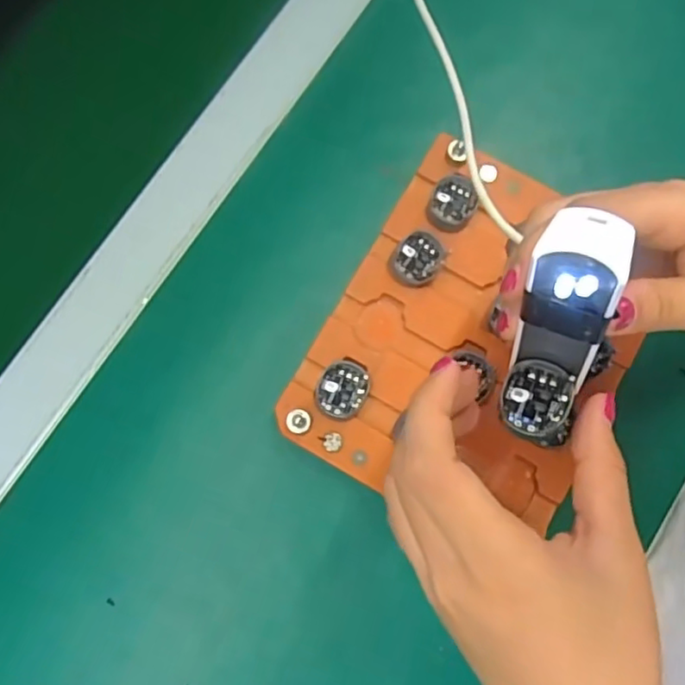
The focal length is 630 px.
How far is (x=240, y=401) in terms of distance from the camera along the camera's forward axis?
1.121ft

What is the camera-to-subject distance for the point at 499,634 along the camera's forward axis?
194mm

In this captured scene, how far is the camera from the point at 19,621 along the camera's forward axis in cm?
32.0

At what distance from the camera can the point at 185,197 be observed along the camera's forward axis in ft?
1.17

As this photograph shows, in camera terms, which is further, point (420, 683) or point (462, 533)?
point (420, 683)

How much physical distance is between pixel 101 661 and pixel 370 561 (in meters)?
0.14

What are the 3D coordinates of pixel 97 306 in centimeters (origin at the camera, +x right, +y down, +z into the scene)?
(-13.6, -2.0, 34.7)

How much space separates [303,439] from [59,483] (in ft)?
0.42

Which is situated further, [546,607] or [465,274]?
[465,274]

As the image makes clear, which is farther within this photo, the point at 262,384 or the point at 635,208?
the point at 262,384

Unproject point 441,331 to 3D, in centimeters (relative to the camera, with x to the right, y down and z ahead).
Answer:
(5.3, -0.6, 33.4)

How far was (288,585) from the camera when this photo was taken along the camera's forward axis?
323mm

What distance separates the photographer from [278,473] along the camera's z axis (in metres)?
0.34

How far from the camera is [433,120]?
0.37 m

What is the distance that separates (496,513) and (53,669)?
257mm

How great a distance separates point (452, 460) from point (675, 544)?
0.665ft

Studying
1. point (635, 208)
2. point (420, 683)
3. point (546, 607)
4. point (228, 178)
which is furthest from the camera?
point (228, 178)

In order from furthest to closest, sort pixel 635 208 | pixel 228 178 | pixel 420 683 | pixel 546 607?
pixel 228 178 > pixel 420 683 > pixel 635 208 > pixel 546 607

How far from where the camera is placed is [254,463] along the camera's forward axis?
33.6 cm

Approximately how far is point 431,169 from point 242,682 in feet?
0.94

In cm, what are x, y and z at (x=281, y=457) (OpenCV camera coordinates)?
(-3.3, 6.2, 33.7)

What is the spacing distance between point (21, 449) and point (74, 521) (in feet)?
0.16

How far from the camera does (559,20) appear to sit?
0.40m
